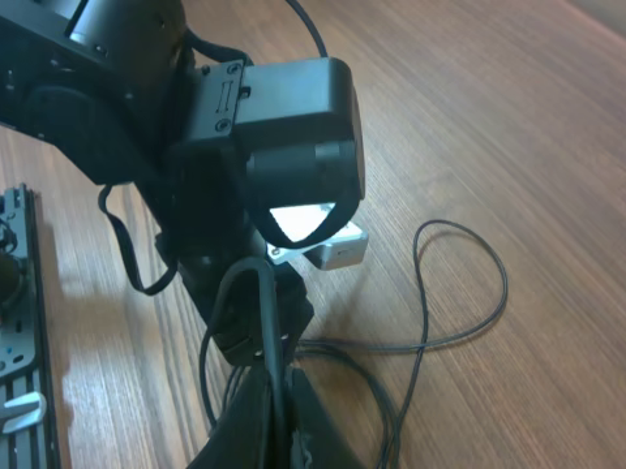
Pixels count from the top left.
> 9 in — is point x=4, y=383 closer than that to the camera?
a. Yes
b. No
b.
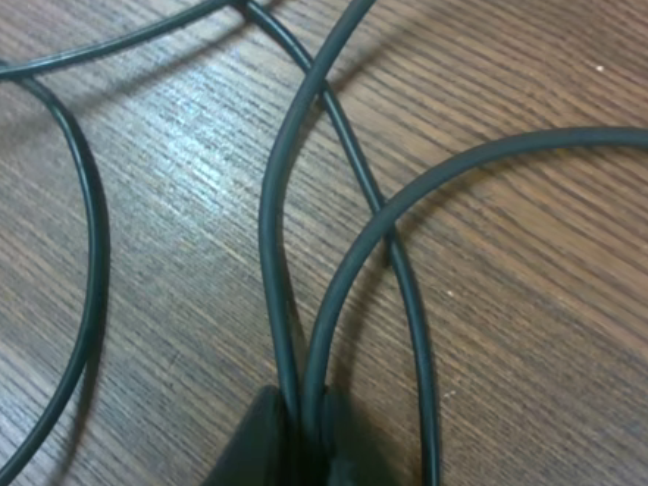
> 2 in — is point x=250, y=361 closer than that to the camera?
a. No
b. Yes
a.
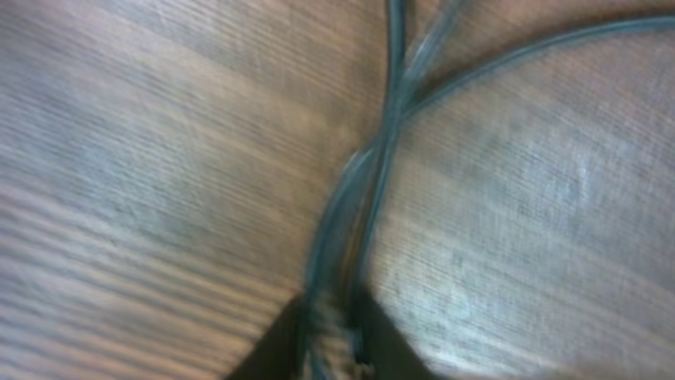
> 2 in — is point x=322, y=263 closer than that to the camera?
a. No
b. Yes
a.
